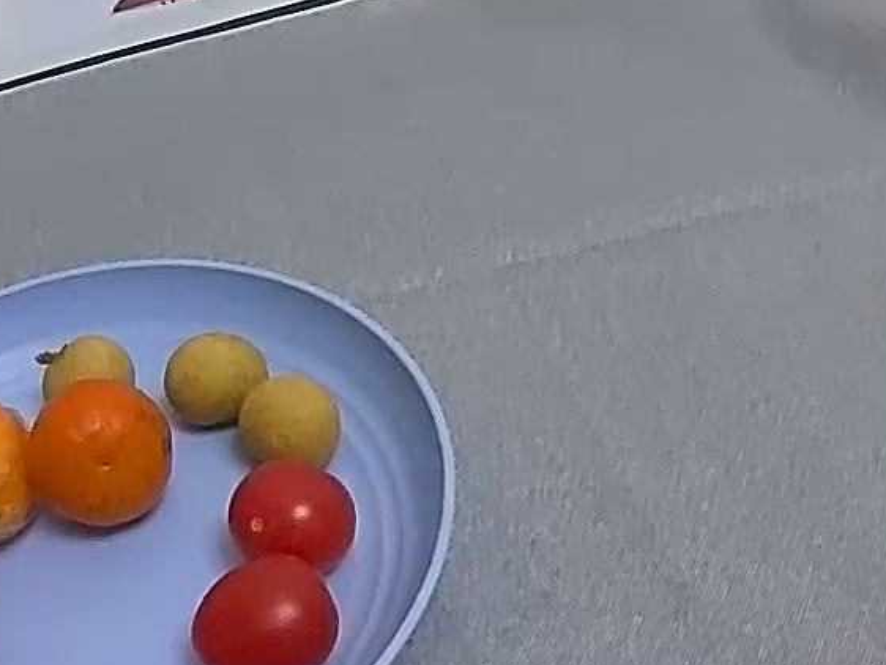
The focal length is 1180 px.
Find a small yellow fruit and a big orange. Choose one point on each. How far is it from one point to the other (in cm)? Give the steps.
Small yellow fruit: pixel (286, 419), depth ≈ 30.5 cm
Big orange: pixel (93, 442), depth ≈ 29.2 cm
Gap in the image plane ≈ 4.9 cm
Depth gap = 30.5 − 29.2 = 1.3 cm
Straight-line distance = √(gap in the image plane² + depth gap²) = √(4.9² + 1.3²) = 5.1 cm
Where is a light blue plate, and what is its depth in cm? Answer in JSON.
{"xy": [84, 612], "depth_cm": 29.1}
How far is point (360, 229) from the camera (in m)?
0.398
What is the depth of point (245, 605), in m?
0.262
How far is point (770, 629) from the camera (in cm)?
27.5
